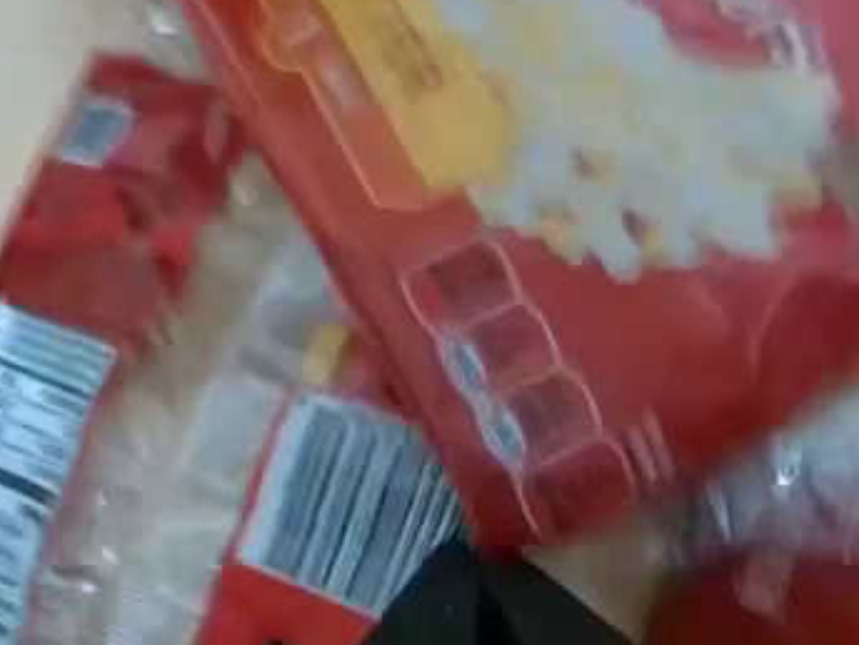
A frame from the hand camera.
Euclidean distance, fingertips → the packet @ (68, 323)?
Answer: 7.5 centimeters
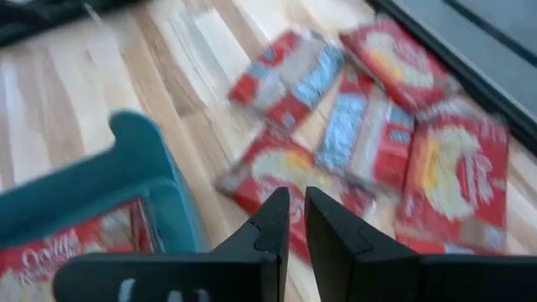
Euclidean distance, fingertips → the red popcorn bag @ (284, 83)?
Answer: 30.4 centimeters
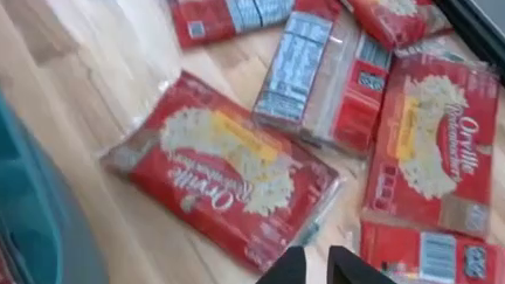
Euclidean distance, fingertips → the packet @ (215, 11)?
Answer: 31.2 centimeters
